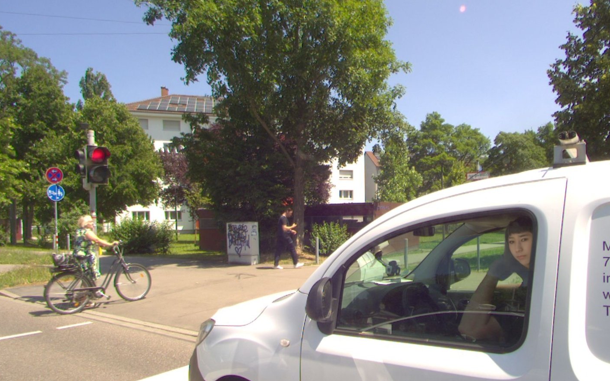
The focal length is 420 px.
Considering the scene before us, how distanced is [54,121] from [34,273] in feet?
95.1

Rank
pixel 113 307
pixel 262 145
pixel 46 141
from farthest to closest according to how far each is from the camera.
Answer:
1. pixel 46 141
2. pixel 262 145
3. pixel 113 307

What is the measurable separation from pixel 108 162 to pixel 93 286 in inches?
94.1

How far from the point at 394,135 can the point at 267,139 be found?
5669 millimetres

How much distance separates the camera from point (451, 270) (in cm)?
316

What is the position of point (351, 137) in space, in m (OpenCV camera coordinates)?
(1.66, -1.78, 14.94)

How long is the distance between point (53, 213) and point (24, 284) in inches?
931

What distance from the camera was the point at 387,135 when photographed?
729 inches

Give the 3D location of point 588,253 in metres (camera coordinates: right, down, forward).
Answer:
(1.01, 0.21, 1.40)

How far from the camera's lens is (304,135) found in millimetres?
15609

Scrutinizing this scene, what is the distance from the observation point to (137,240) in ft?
67.2

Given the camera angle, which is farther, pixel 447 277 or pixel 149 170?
pixel 149 170

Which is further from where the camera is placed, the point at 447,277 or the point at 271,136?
the point at 271,136

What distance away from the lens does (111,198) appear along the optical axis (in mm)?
30774

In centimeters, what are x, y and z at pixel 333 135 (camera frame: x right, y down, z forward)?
(109, -194, 1573)

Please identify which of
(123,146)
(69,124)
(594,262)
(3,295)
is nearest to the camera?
(594,262)

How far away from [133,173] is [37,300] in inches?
948

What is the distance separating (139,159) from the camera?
31699mm

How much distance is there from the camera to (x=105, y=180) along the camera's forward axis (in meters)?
9.09

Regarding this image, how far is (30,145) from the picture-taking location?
35328mm

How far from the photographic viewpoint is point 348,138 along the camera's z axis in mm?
14812

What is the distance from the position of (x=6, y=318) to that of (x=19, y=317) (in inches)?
6.4
